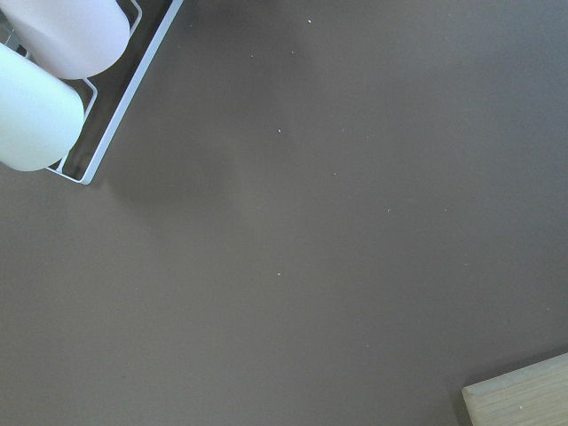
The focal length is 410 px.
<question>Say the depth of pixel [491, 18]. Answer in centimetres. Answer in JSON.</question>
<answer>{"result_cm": 39.2}</answer>
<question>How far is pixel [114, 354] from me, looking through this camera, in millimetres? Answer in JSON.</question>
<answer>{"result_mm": 374}</answer>
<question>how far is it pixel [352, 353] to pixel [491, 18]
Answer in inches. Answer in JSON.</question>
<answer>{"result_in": 13.4}</answer>
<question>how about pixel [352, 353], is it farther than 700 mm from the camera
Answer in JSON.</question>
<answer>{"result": false}</answer>
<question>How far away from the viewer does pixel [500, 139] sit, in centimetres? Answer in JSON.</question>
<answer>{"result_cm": 38.2}</answer>
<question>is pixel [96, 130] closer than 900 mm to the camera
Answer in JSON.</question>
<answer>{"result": true}</answer>
